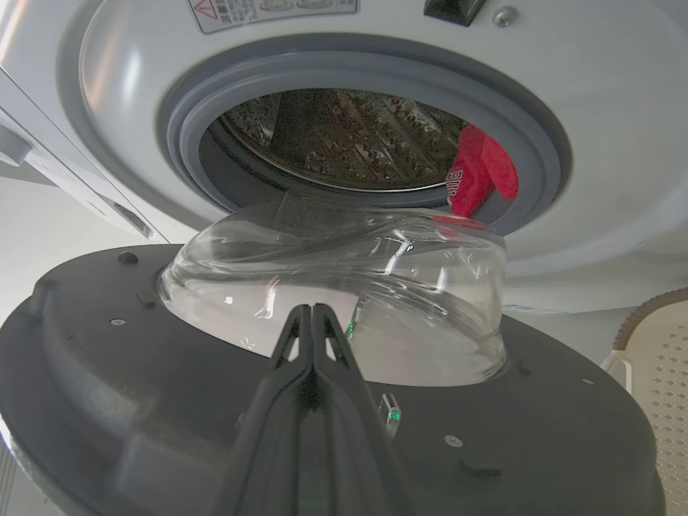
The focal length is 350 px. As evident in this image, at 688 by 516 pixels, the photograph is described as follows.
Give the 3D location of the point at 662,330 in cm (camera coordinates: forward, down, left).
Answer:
(56.0, 11.0, -47.7)

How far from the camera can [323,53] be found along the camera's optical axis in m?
0.173

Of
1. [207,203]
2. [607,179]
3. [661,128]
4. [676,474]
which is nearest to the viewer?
[661,128]

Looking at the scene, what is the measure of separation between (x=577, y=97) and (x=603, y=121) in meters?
0.025

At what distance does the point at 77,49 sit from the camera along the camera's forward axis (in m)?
0.165

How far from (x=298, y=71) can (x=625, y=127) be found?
16.9 cm

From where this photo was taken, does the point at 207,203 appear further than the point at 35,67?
Yes

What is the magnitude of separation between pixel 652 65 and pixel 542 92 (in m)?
0.041

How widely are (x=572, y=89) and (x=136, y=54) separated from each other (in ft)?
0.708

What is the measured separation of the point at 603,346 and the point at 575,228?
1.594ft

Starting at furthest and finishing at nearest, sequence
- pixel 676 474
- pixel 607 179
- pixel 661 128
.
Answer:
1. pixel 676 474
2. pixel 607 179
3. pixel 661 128

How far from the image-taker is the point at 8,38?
0.496ft

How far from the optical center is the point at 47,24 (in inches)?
5.64

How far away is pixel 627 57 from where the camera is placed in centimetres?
15.7

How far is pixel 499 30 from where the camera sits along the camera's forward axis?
153mm

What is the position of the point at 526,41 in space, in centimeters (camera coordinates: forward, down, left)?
(15.7, -8.8, -7.4)

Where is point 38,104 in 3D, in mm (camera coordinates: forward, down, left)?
(199, -96, 188)

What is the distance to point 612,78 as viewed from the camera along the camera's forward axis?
16.9 cm

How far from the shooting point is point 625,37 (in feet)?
0.486

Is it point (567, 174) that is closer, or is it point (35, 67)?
point (35, 67)

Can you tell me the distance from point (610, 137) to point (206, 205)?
33.1cm

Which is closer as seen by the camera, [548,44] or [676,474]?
[548,44]

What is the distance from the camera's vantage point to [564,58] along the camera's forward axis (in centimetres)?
16.2
